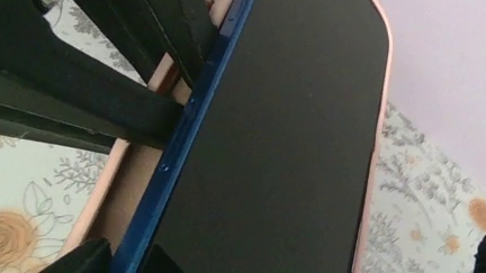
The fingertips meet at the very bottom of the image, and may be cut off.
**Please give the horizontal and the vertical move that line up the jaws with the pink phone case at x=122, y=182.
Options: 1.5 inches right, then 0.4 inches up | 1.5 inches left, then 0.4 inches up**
1.5 inches left, then 0.4 inches up

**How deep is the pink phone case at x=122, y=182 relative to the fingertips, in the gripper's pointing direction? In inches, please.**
0.5 inches.

